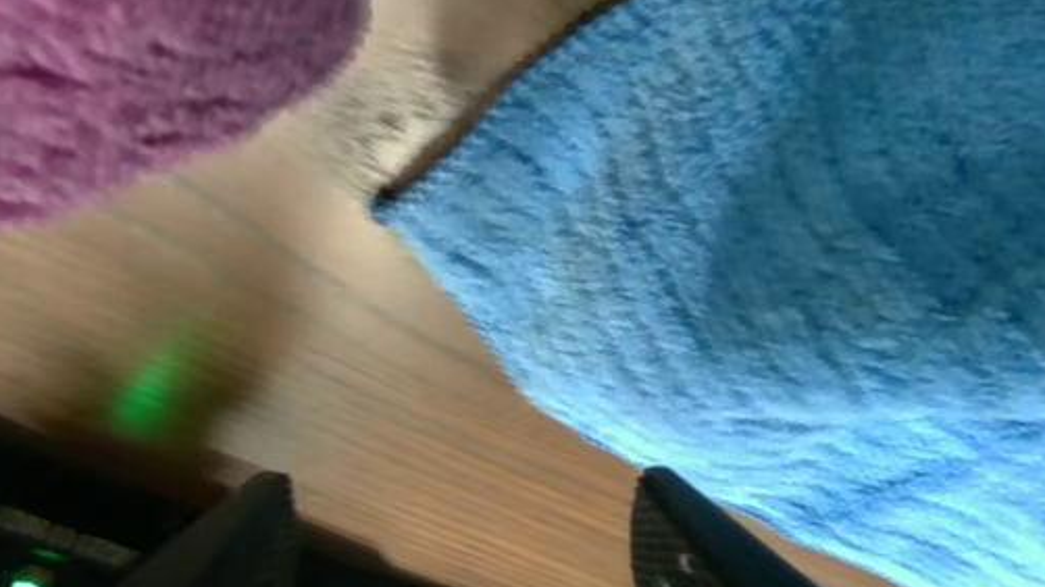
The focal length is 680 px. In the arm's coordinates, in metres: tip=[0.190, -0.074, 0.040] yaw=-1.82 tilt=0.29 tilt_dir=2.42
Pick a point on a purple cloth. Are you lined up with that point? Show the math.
Purple cloth: pixel (44, 36)
Where the gripper would land: (481, 260)
Gap right in the picture ≈ -0.024 m
Gap up in the picture ≈ 0.070 m
Picture right, in the arm's axes = (cos(yaw), sin(yaw)) = (cos(-1.82), sin(-1.82)) = (-0.247, -0.969)
Picture up, in the arm's axes = (-sin(yaw), cos(yaw)) = (0.969, -0.247)
Move = gap right × picture right + gap up × picture up = -0.024 × (-0.247, -0.969) + 0.070 × (0.969, -0.247) = (0.074, 0.006) m
Target = tip + move = (0.190, -0.074) + (0.074, 0.006) = (0.264, -0.068) m
Distance to move = √(0.074² + 0.006²) = 0.074 m
Lined up (within 0.02 m)? 0.074 ≥ 0.02, so no
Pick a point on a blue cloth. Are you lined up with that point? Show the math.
Blue cloth: pixel (758, 227)
Where the gripper would land: (481, 260)
Gap right in the picture ≈ 0.044 m
Gap up in the picture ≈ 0.022 m
Picture right, in the arm's axes = (cos(yaw), sin(yaw)) = (cos(-1.82), sin(-1.82)) = (-0.247, -0.969)
Picture up, in the arm's axes = (-sin(yaw), cos(yaw)) = (0.969, -0.247)
Move = gap right × picture right + gap up × picture up = 0.044 × (-0.247, -0.969) + 0.022 × (0.969, -0.247) = (0.010, -0.048) m
Target = tip + move = (0.190, -0.074) + (0.010, -0.048) = (0.200, -0.122) m
Distance to move = √(0.010² + (-0.048)²) = 0.049 m
Lined up (within 0.02 m)? 0.049 ≥ 0.02, so no
